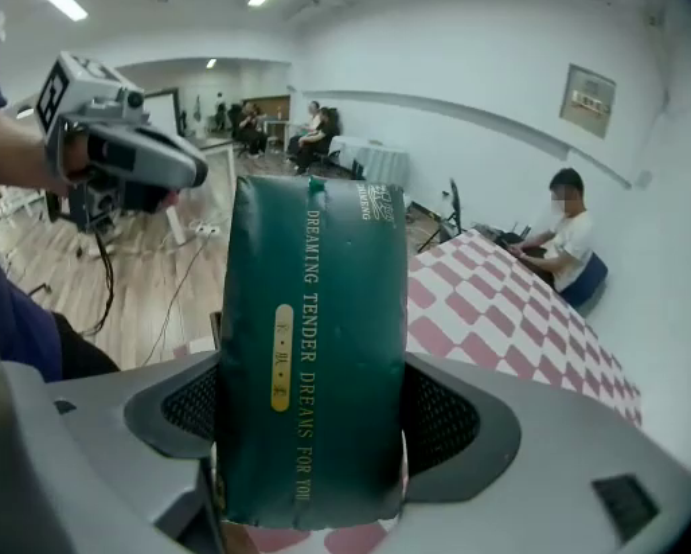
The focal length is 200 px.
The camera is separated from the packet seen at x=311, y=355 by 3.2 inches.
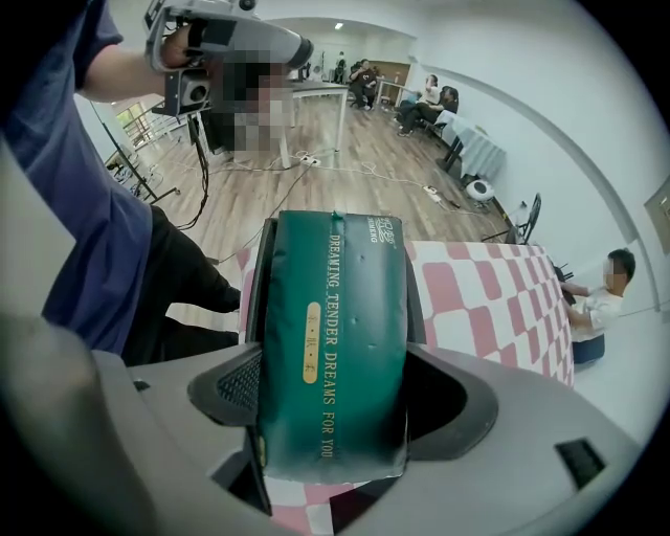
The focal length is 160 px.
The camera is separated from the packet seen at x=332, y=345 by 2.7 inches.
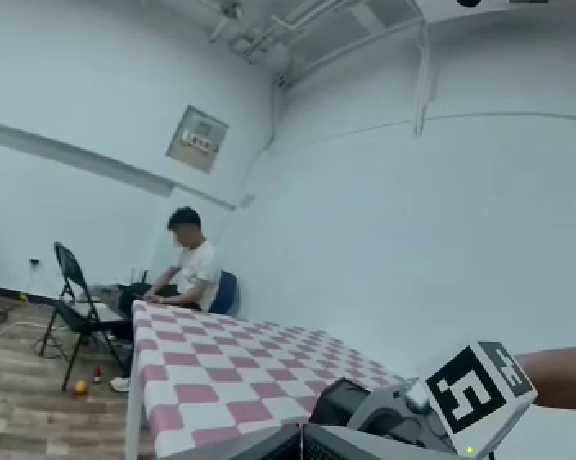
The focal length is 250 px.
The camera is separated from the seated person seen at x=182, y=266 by 74.9 inches.
